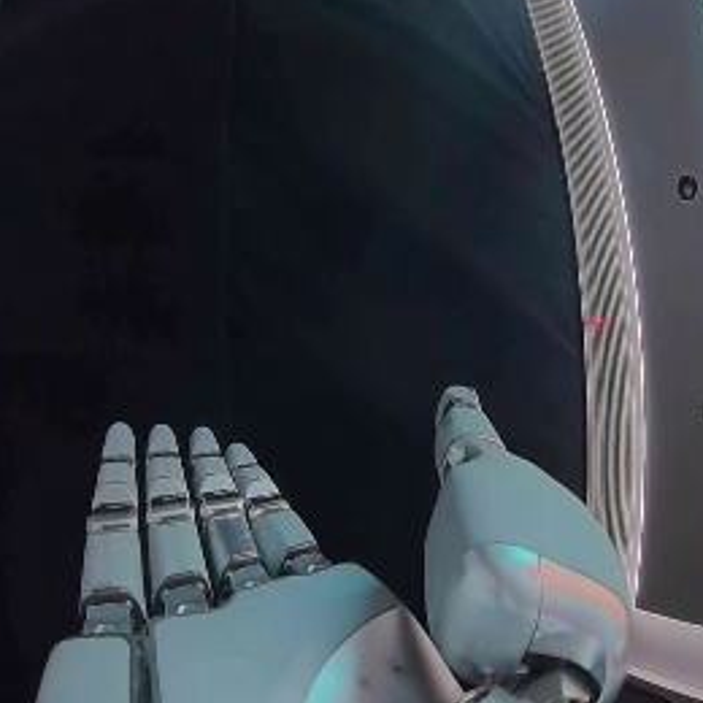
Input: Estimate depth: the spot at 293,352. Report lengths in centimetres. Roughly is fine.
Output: 74
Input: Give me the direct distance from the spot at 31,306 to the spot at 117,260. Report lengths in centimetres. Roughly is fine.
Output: 18
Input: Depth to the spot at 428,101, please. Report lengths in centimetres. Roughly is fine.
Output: 103
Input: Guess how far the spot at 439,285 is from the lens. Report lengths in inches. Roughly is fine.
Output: 37
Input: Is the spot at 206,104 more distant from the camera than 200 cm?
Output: no
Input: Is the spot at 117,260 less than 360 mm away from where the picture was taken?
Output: no
